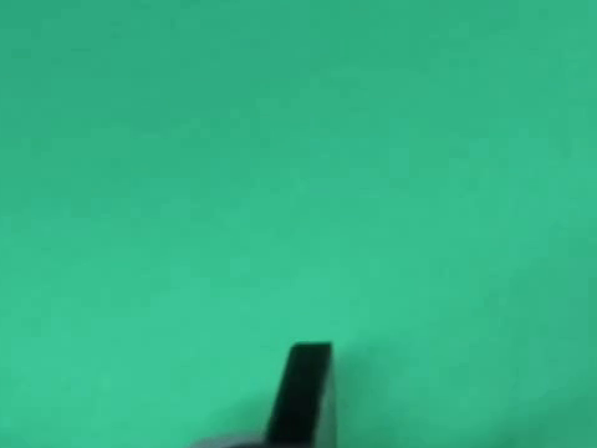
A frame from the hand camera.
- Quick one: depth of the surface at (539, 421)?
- Its depth is about 41.3 centimeters.
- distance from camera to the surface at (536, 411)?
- I'd estimate 41.4 centimeters.
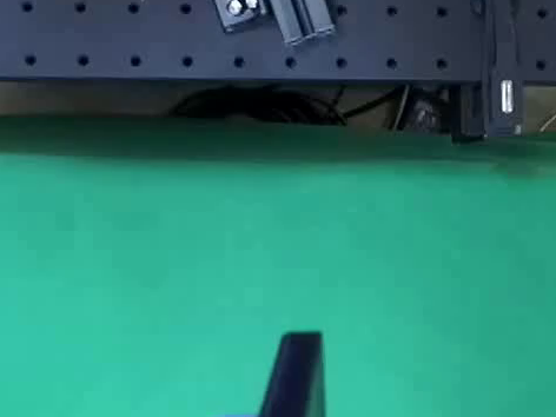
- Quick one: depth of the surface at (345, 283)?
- Its depth is about 54.5 centimeters.
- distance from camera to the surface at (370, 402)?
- I'd estimate 54.9 centimeters.
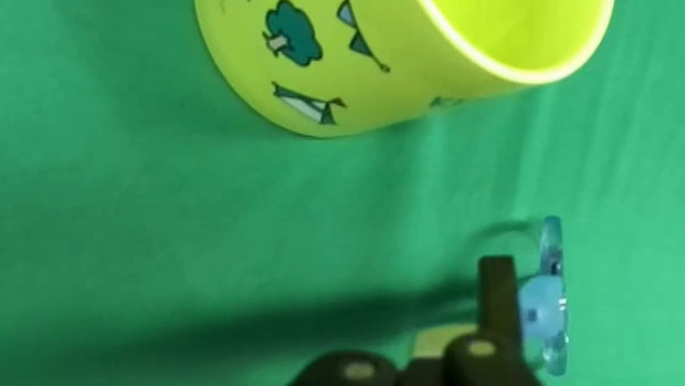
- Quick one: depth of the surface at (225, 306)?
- Its depth is about 24.8 centimeters.
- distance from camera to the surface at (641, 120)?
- I'd estimate 38.6 centimeters.
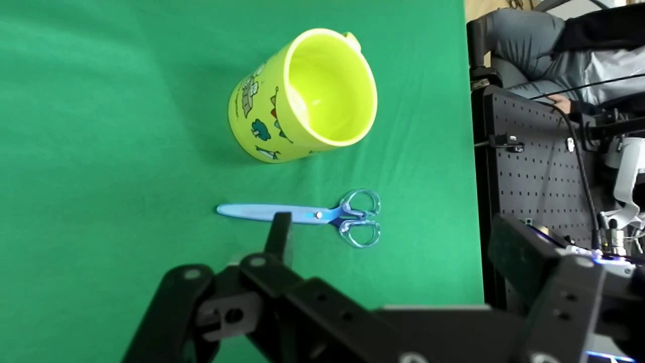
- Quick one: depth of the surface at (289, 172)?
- Its depth is about 34.6 centimeters.
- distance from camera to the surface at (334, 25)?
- I'd estimate 40.4 centimeters.
